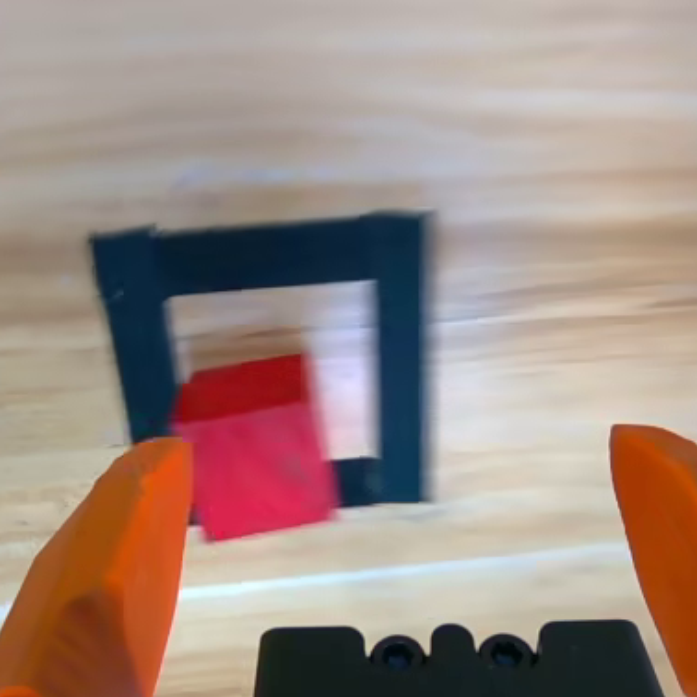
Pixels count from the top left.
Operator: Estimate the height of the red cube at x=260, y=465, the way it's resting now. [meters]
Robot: 0.043
